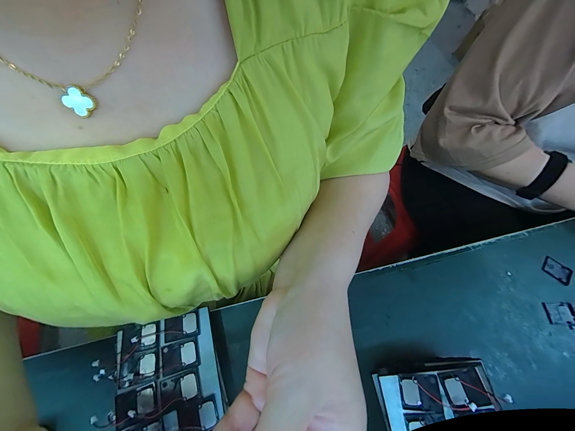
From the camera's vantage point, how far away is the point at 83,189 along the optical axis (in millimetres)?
126

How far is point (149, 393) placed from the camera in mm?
202

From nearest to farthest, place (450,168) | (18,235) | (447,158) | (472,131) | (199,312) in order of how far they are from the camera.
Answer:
1. (18,235)
2. (199,312)
3. (472,131)
4. (447,158)
5. (450,168)

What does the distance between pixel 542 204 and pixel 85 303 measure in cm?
71.4

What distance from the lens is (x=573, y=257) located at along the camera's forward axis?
31.7cm

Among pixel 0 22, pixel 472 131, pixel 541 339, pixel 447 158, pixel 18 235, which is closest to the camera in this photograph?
pixel 0 22

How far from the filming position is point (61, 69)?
11.4cm

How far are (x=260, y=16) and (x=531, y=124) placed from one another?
0.495m

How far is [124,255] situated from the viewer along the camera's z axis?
0.453 ft

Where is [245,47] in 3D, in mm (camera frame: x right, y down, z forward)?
(-21, -85, 122)

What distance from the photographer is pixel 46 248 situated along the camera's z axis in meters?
0.129

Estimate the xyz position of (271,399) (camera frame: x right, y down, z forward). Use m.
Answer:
(-0.007, 0.083, 0.110)

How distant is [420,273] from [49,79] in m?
0.358

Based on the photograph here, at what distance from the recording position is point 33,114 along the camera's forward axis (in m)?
0.121

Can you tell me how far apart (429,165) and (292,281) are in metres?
0.539

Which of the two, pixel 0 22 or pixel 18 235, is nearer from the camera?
pixel 0 22

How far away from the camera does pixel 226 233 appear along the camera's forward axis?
153mm

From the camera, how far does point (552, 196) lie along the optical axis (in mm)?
367

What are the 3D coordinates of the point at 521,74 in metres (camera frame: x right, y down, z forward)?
(0.314, -0.189, 0.325)

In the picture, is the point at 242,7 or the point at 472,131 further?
the point at 472,131

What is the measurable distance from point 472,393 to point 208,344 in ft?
0.732

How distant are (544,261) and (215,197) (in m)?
0.417

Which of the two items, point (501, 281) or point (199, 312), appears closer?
point (199, 312)
